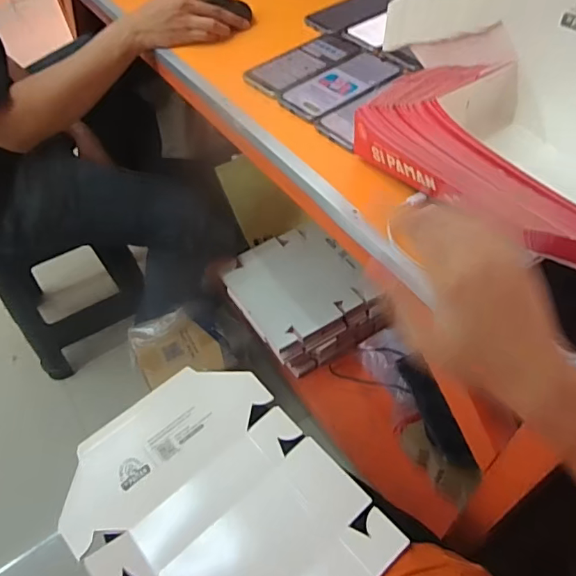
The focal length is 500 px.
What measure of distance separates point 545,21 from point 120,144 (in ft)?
3.550

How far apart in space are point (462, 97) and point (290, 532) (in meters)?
0.511

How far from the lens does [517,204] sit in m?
0.406

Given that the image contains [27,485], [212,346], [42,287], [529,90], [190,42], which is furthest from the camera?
[42,287]

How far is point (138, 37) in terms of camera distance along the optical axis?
2.553 ft

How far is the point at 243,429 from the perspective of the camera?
2.140 feet

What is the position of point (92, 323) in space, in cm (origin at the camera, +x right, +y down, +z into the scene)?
(-55.2, 9.9, 141.4)

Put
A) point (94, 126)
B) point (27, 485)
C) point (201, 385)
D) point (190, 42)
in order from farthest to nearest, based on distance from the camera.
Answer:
point (27, 485)
point (94, 126)
point (190, 42)
point (201, 385)

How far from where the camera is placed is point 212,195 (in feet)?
4.069

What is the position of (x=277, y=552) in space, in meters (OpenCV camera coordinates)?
(-0.012, 0.305, 0.576)

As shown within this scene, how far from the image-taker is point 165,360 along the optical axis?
3.699 feet

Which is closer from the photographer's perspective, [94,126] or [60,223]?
[60,223]

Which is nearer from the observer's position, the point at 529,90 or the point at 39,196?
the point at 529,90

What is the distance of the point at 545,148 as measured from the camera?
50.1cm

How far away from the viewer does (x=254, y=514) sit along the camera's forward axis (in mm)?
604

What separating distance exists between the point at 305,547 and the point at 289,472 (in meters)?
0.087

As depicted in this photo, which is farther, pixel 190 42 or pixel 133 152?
pixel 133 152

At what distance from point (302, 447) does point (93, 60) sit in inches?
25.96

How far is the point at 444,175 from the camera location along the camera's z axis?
0.457 m

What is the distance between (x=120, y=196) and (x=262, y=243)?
1.239 feet

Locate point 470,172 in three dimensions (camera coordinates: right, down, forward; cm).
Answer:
(15.7, -10.0, 43.0)

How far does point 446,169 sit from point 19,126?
679mm

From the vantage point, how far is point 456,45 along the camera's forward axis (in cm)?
52.9
